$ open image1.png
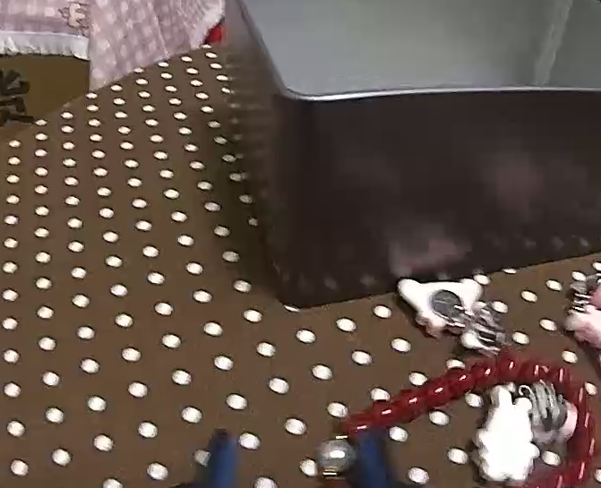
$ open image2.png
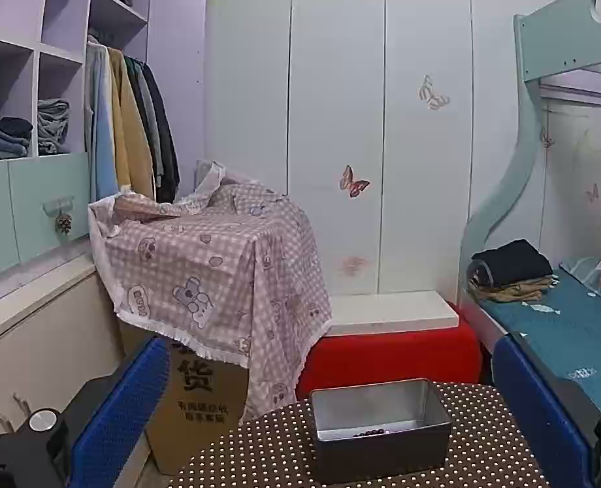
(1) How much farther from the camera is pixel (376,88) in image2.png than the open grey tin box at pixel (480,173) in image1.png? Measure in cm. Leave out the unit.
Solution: 146.0
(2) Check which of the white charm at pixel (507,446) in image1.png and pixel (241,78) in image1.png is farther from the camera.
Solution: pixel (241,78) in image1.png
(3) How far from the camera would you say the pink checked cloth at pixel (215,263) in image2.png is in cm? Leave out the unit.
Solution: 96.4
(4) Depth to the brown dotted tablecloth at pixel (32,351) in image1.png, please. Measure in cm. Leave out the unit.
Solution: 14.4
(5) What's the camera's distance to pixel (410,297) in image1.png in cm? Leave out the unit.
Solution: 15.5
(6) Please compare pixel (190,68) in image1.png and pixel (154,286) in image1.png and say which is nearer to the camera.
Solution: pixel (154,286) in image1.png
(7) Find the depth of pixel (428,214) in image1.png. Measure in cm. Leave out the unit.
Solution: 14.4
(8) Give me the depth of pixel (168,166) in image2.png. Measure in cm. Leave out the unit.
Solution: 148.9
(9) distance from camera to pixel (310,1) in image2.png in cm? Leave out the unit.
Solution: 151.2
